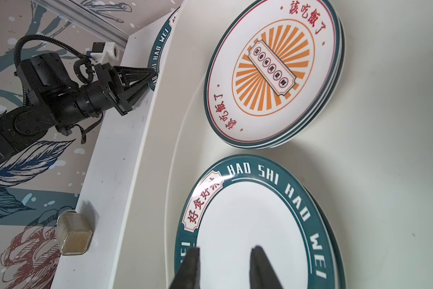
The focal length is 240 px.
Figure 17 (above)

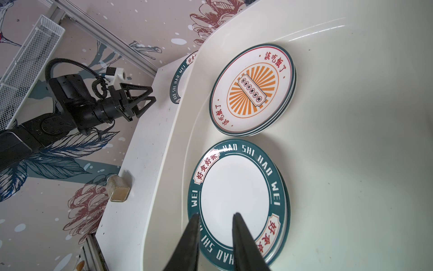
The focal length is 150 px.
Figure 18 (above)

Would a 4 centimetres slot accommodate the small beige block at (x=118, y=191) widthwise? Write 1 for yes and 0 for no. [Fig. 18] 0
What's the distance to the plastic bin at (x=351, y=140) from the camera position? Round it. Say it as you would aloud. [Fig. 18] nineteen centimetres
